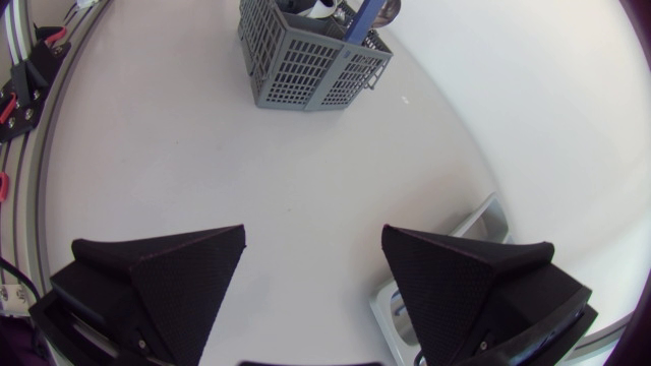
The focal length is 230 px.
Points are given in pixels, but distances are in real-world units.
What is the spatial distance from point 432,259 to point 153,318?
0.269 ft

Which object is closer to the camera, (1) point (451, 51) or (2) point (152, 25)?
(2) point (152, 25)

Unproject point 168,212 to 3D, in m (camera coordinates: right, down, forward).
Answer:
(-0.133, 0.038, 0.175)

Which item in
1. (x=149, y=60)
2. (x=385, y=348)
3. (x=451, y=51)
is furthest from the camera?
(x=451, y=51)

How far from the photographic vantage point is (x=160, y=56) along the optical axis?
0.809 ft

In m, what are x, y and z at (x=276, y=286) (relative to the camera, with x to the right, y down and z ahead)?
(-0.036, 0.103, 0.188)

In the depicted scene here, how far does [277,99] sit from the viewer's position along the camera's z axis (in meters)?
0.265

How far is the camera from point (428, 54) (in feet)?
2.074

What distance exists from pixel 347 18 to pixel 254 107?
184 mm

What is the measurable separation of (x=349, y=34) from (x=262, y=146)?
0.153 meters

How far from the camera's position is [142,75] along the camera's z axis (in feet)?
0.729

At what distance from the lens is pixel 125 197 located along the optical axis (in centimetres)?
16.0

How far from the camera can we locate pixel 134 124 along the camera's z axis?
0.634 ft

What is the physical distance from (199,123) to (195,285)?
21.3 centimetres

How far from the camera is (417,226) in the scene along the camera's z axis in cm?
29.7

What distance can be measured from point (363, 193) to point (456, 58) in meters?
0.598

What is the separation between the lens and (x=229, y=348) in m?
0.142

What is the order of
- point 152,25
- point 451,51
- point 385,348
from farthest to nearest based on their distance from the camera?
point 451,51 > point 152,25 > point 385,348

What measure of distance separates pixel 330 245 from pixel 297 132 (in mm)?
140

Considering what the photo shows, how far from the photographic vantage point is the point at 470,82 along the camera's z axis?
544 millimetres

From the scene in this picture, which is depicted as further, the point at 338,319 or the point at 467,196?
the point at 467,196

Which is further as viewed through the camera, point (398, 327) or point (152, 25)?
point (152, 25)

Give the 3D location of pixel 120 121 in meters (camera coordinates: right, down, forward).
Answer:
(-0.219, -0.056, 0.186)
